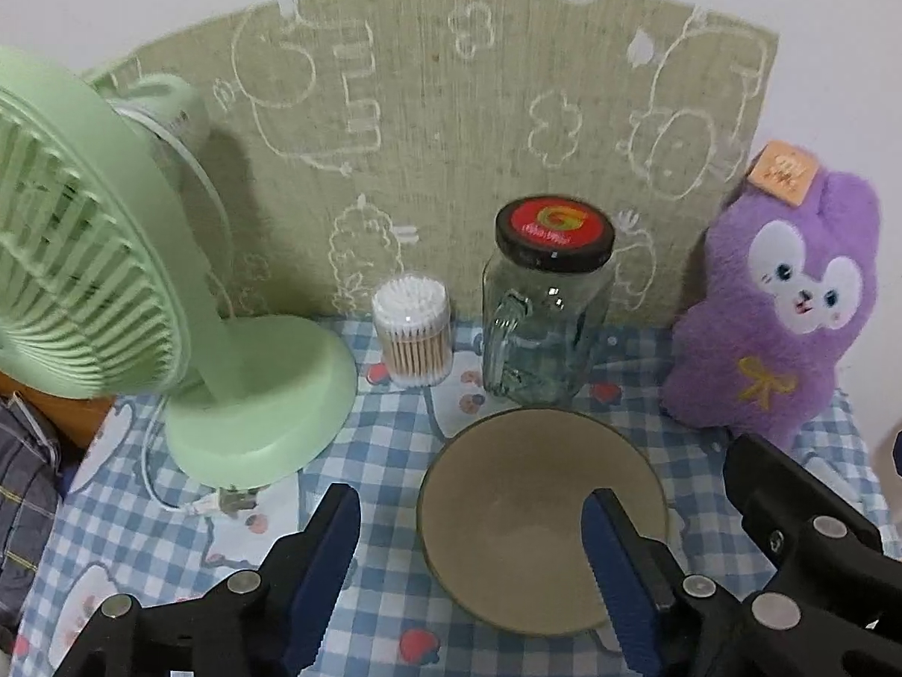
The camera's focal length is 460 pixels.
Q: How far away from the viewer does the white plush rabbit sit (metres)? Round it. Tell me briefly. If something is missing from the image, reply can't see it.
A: can't see it
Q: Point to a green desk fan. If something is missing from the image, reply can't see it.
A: (89, 286)
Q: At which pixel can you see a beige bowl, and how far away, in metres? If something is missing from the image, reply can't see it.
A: (523, 511), 0.25 metres
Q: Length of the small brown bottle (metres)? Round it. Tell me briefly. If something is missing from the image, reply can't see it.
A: can't see it
